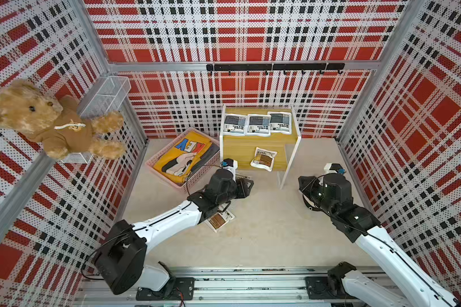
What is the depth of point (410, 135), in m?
0.791
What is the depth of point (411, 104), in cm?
78.5
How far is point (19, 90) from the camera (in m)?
0.498
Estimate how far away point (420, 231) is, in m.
0.752
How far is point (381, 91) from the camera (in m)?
0.945
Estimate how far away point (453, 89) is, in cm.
63.9
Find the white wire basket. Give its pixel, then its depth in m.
(110, 93), 0.900 m
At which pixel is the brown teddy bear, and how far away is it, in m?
(21, 105), 0.491 m
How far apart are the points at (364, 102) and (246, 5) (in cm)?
72.3
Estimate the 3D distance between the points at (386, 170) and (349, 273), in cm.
51.8
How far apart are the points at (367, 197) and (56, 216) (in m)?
1.290
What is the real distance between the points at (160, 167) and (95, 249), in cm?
42.2
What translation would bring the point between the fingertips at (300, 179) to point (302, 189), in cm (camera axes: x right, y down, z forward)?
-2.9, 2.1, -11.0
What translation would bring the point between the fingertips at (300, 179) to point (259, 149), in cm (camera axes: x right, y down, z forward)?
-12.6, -12.0, 19.3
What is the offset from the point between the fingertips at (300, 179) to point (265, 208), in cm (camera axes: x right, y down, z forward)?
-9.8, 15.4, 19.5
